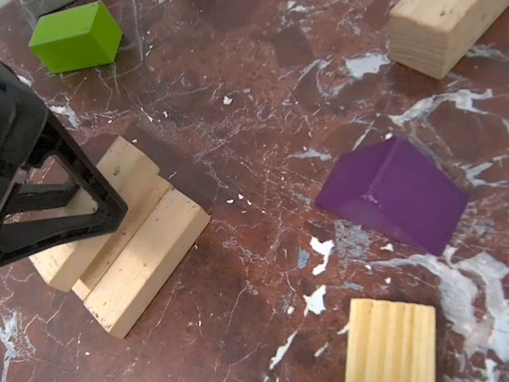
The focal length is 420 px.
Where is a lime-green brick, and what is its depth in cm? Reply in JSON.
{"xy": [76, 37], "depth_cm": 29.8}
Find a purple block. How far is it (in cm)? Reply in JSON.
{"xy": [388, 191], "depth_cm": 16.5}
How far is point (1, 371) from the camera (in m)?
0.242
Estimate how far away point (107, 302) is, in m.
0.212
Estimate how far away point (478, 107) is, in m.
0.190
